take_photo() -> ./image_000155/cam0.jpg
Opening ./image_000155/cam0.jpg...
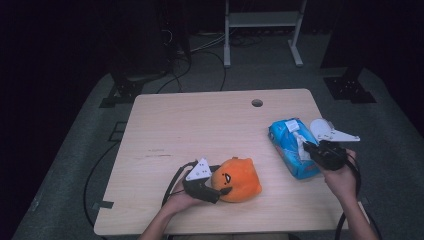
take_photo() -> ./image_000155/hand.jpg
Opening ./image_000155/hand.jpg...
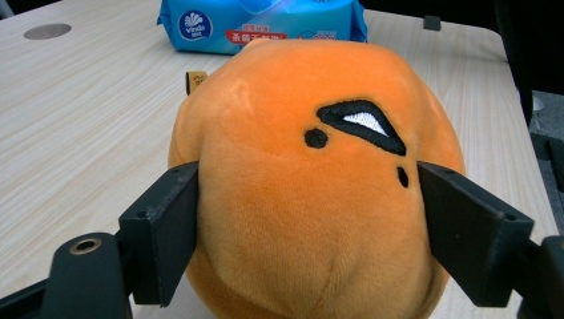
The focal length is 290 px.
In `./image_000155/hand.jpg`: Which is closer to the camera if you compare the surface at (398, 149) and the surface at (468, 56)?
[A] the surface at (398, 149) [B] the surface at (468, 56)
[A]
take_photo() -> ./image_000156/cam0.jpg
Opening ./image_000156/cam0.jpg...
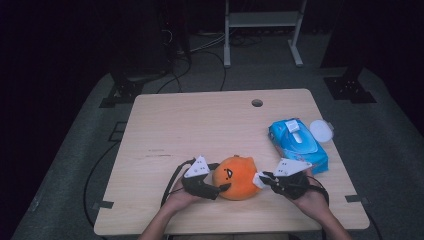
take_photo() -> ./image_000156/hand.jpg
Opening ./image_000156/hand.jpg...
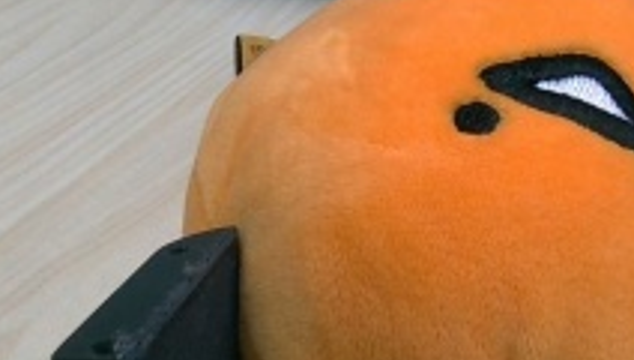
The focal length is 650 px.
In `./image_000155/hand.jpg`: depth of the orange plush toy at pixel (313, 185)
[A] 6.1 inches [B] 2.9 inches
[B]
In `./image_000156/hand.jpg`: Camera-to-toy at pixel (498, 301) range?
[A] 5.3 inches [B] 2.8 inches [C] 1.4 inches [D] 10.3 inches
[B]
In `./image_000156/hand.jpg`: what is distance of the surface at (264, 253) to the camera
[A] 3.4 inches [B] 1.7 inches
[A]
